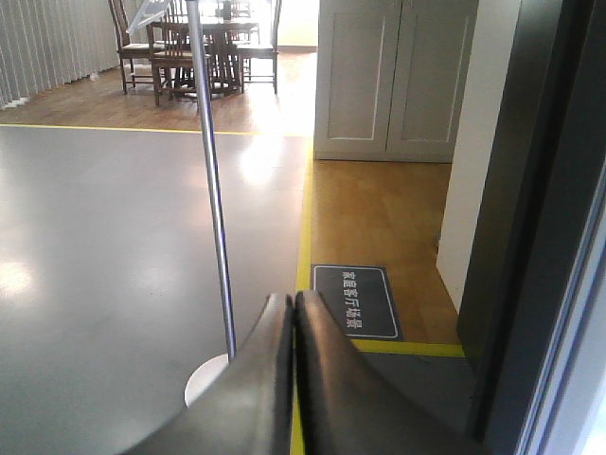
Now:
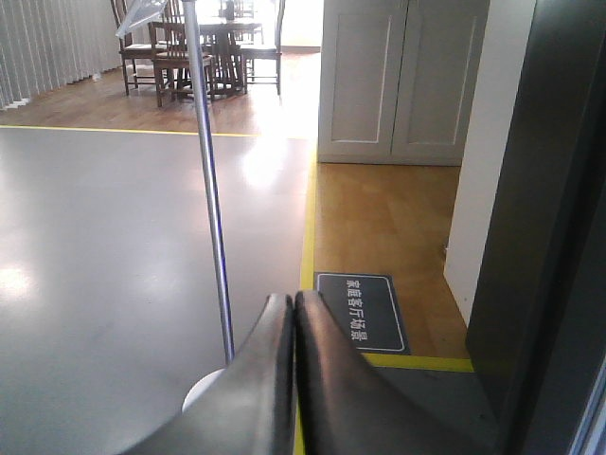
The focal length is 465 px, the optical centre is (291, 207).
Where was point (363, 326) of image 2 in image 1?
[358, 315]
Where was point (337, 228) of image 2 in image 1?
[333, 223]
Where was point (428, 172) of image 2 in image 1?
[422, 169]
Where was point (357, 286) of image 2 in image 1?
[352, 277]
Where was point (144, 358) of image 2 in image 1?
[147, 346]
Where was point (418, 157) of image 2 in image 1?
[413, 154]
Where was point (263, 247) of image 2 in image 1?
[261, 241]
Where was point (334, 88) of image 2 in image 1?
[330, 86]
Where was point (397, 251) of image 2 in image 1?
[391, 244]
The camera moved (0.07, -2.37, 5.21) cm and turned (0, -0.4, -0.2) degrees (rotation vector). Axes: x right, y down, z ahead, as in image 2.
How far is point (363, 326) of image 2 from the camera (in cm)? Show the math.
Match in image 1: (358, 315)
Lens distortion: small
With the camera's turn undone = (358, 315) rotated by (0, 0.4, 0.2) degrees = (361, 315)
Parallax in y = 315 - 326 = -11 px
Pixels from centre = 315 - 207 = 108 px
Depth = (focal length × move down - pixels from centre × move ahead) / parallax = (465 × (-2.37) - 108 × 5.21) / (-11) = (-1102.05 - 562.68) / (-11) = -1664.73 / (-11) = 151.3 cm
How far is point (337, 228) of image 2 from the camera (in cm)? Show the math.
Match in image 1: (333, 223)
Lens distortion: small
With the camera's turn undone = (333, 223) rotated by (0, 0.4, 0.2) degrees = (336, 223)
Parallax in y = 223 - 228 = -5 px, too small to triangulate
Depth ≈ 216.3 cm
